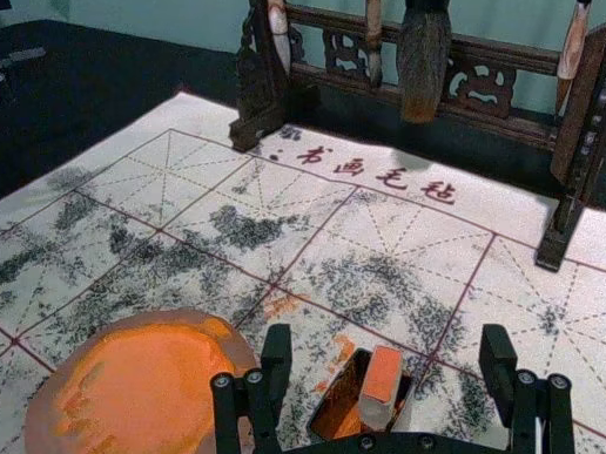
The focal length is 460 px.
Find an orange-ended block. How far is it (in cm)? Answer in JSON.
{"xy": [381, 375], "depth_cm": 14.2}
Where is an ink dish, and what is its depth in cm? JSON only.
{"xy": [139, 393], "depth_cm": 20.6}
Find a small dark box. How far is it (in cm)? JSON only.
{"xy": [331, 413], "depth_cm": 18.0}
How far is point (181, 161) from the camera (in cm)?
37.4
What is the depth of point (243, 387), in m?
0.137
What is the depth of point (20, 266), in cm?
29.1
